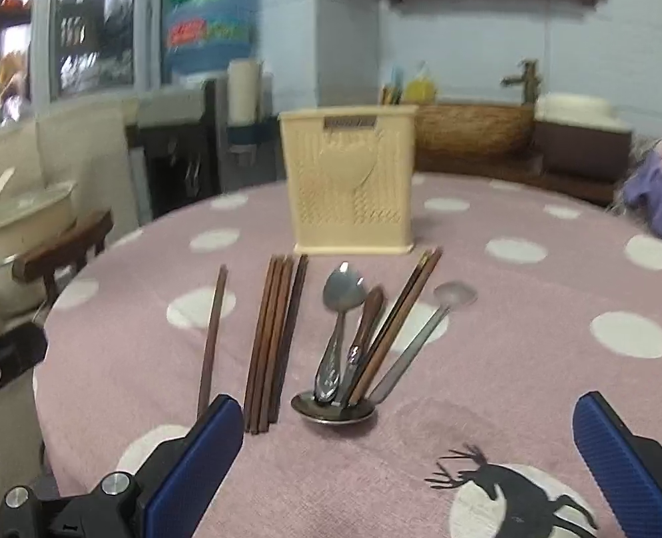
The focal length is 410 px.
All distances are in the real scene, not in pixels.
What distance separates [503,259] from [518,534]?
1.055ft

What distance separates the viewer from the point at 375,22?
50.49 inches

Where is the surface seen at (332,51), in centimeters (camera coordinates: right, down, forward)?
(-1.9, -65.4, 112.0)

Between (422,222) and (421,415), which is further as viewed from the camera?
(422,222)

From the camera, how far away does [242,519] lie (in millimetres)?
170

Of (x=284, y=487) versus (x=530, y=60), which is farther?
(x=530, y=60)

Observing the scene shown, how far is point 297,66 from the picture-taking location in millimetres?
1104

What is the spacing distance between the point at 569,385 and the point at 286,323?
21.9 centimetres

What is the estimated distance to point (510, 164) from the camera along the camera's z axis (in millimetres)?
902

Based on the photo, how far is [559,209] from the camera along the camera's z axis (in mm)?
561

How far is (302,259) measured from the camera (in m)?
0.441

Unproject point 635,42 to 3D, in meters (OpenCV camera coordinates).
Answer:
(0.909, -0.739, 0.874)

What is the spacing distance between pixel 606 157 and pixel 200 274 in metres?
0.808

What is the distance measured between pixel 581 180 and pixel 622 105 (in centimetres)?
53.6

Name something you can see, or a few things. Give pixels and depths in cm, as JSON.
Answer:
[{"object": "cream perforated plastic utensil holder", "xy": [350, 183], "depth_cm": 42.4}, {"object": "round desk", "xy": [541, 356], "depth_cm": 25.8}, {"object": "single dark brown wooden chopstick", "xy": [211, 335], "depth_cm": 32.5}, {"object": "small round bowl", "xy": [335, 415], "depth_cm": 21.7}, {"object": "brown-handled utensil", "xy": [365, 326], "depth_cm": 31.3}, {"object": "oval bowl", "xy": [337, 309], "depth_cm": 34.4}]

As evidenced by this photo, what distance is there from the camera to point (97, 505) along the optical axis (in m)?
0.061

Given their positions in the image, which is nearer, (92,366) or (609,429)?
(609,429)

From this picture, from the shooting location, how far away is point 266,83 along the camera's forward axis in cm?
117.5
